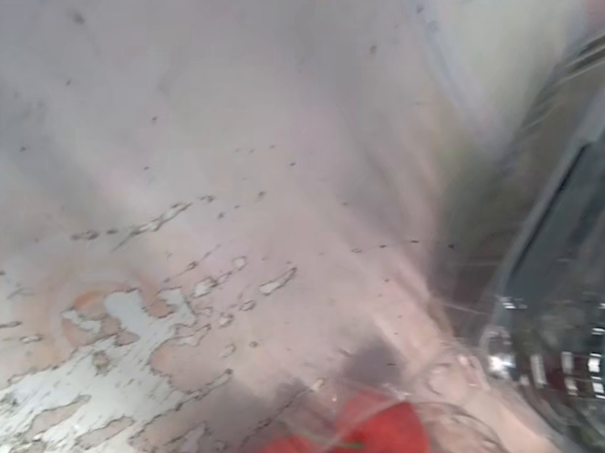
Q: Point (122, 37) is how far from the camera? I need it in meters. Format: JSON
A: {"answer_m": 0.159}
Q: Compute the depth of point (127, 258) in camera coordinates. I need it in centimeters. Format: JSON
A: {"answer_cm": 15.8}
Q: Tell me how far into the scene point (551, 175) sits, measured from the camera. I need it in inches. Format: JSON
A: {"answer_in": 6.1}
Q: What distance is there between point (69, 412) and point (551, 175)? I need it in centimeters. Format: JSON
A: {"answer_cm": 18.5}
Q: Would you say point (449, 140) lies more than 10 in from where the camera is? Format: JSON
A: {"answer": false}
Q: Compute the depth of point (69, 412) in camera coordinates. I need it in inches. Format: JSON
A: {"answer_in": 6.0}
